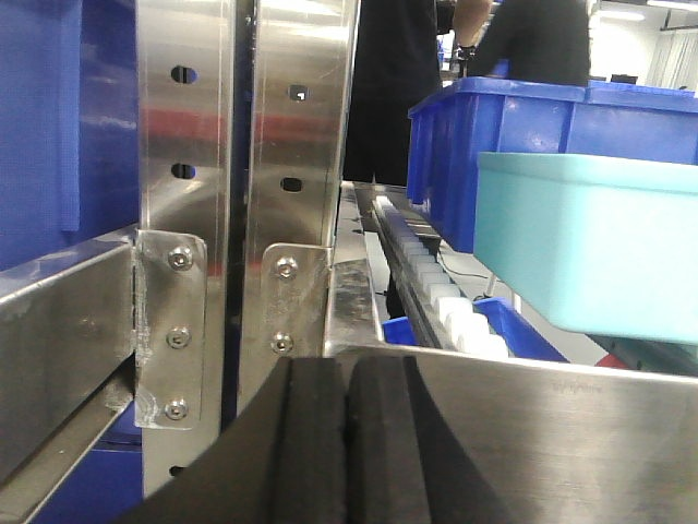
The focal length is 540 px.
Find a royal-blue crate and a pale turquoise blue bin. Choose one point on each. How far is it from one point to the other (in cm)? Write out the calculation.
Royal-blue crate: at (476, 115), depth ≈ 53.1 cm
Pale turquoise blue bin: at (587, 235), depth ≈ 30.6 cm
Difference in the image plane ≈ 11.9 cm
Depth difference = 53.1 - 30.6 = 22.5 cm
Straight-line distance = √(difference in the image plane² + depth difference²) = √(11.9² + 22.5²) = 25.5 cm
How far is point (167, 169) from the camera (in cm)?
29.0
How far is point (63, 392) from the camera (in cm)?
25.7
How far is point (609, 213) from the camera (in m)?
0.299
